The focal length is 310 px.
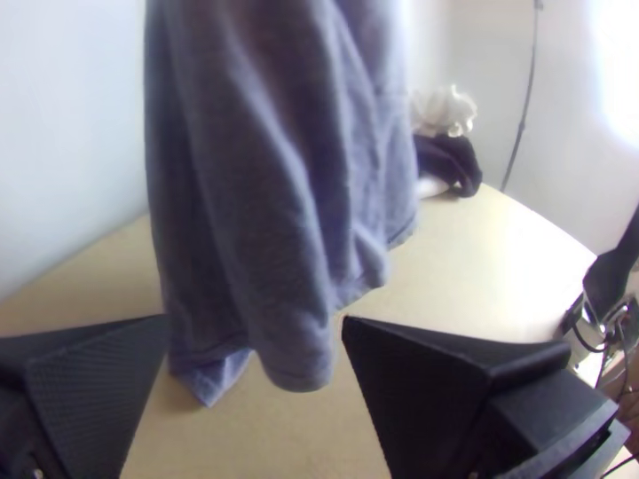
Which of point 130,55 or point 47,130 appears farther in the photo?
point 130,55

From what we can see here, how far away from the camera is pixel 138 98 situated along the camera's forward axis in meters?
0.467

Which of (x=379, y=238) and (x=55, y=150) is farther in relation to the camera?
(x=55, y=150)

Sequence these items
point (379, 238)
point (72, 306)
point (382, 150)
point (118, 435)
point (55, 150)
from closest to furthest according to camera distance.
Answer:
1. point (118, 435)
2. point (382, 150)
3. point (379, 238)
4. point (72, 306)
5. point (55, 150)

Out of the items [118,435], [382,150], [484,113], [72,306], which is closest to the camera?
[118,435]

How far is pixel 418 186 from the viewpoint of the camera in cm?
50.2

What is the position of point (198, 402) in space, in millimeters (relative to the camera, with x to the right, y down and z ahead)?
(-116, 167, 261)

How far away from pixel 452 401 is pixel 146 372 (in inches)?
3.33

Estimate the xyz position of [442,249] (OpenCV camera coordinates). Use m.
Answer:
(0.190, 0.015, 0.444)

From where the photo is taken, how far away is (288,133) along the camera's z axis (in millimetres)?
131

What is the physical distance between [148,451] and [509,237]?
0.606 meters

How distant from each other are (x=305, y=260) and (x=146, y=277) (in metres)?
0.332

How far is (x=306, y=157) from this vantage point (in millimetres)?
142

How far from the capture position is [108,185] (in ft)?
1.650

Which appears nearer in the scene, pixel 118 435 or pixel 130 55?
pixel 118 435

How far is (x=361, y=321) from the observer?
98mm

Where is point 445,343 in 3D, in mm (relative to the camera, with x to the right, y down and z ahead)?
(31, 24, 66)

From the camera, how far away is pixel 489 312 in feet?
1.178

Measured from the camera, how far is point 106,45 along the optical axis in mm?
364

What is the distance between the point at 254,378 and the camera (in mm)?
289

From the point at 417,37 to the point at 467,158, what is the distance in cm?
97.8

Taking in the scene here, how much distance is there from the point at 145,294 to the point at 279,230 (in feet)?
1.032

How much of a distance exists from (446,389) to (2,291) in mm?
741
